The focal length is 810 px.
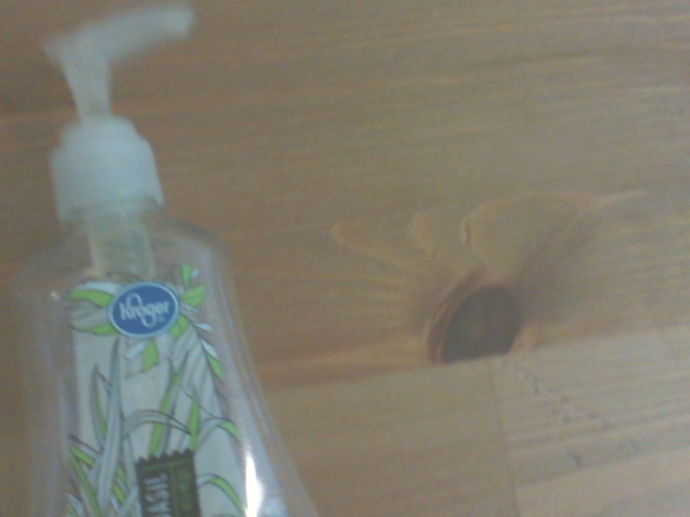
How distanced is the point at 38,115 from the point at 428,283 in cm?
12.9

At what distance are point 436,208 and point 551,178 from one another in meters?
0.04

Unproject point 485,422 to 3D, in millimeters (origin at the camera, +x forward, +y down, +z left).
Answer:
(238, 48, -41)

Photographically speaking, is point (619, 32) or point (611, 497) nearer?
point (611, 497)

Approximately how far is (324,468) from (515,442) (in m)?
0.06

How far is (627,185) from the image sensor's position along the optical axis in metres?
0.26

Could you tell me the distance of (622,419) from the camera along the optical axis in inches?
9.55

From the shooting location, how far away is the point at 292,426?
0.760 ft

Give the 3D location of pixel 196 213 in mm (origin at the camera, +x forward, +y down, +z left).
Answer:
(243, -14, 45)

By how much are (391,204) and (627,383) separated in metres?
0.09

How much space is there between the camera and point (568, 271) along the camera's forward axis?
0.25 meters

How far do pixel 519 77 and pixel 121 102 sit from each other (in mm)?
127

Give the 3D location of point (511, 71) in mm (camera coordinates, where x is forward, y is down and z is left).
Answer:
(266, -61, -54)

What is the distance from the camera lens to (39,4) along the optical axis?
254 millimetres

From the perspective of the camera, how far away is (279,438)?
9.04 inches

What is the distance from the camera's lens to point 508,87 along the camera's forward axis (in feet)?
0.87

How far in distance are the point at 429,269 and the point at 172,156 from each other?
0.09m

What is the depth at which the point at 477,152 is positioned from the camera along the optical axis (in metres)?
0.26

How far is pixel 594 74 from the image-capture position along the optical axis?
0.882 ft

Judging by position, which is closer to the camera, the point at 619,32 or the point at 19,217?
the point at 19,217
